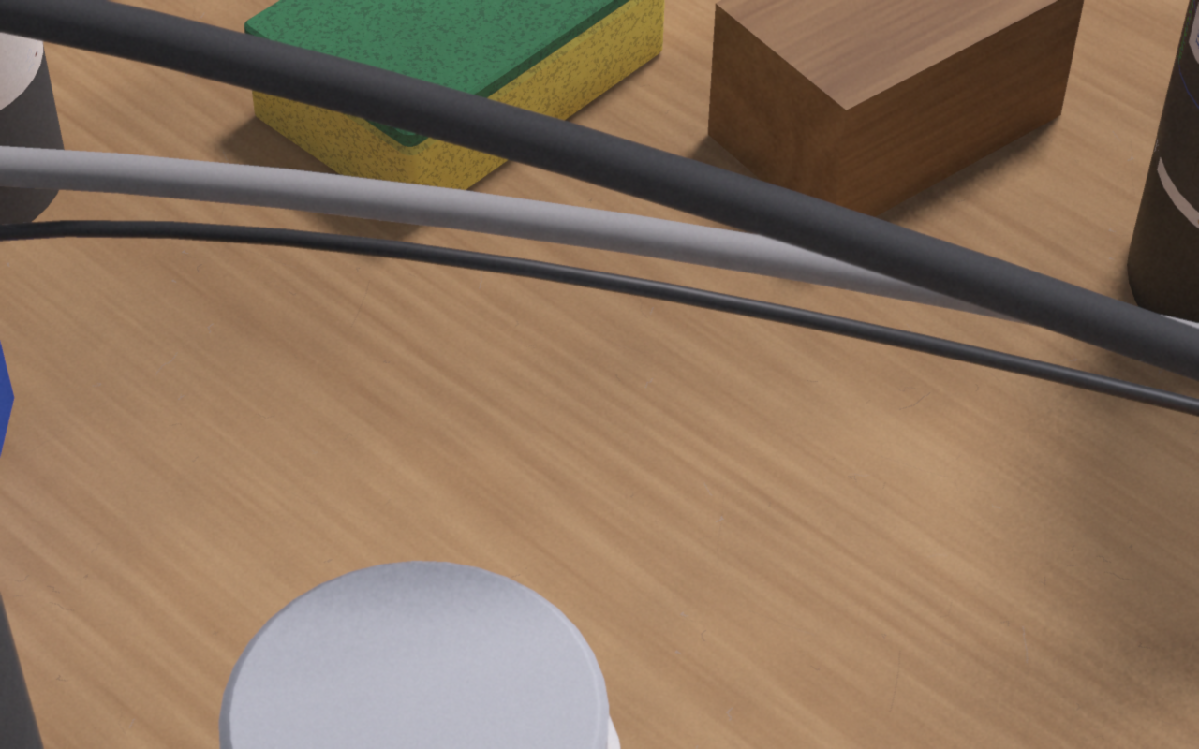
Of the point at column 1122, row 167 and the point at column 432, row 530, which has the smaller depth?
The point at column 432, row 530
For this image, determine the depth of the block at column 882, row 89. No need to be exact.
Roughly 61 centimeters
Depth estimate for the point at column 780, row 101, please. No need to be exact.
Roughly 62 centimeters
